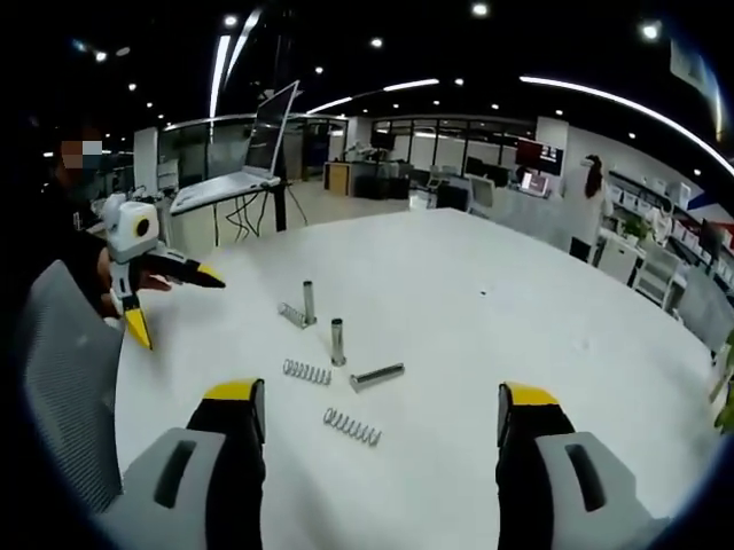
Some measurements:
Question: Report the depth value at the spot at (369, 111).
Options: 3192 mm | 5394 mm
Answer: 5394 mm

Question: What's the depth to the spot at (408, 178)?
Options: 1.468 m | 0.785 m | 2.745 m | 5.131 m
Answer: 5.131 m

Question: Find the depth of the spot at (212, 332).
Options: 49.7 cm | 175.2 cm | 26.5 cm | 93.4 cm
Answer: 26.5 cm

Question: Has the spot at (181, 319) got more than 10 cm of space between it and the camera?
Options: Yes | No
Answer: Yes

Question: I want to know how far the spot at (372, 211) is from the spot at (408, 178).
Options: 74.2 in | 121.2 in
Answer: 74.2 in

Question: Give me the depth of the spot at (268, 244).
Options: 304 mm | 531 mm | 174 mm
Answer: 531 mm

